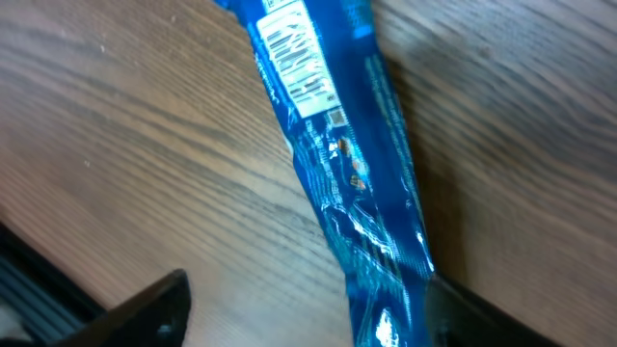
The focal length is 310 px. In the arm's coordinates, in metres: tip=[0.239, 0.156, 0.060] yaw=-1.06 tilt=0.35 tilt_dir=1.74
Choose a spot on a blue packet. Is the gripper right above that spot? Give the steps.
Blue packet: at (318, 54)
Going straight down, the gripper lands at: (334, 231)
Error right in the picture ≈ -0.006 m
Error up in the picture ≈ 0.067 m
Picture right, in the arm's axes = (cos(yaw), sin(yaw)) = (cos(-1.06), sin(-1.06)) = (0.489, -0.872)
Picture up, in the arm's axes = (-sin(yaw), cos(yaw)) = (0.872, 0.489)
Move = error right * picture right + error up * picture up = -0.006 * (0.489, -0.872) + 0.067 * (0.872, 0.489) = (0.055, 0.038) m
New position = tip + move = (0.239, 0.156) + (0.055, 0.038) = (0.294, 0.194) m
Length of the move = sqrt(0.055^2 + 0.038^2) = 0.067 m
Lined up (within 0.02 m)? 0.067 >= 0.02, so no
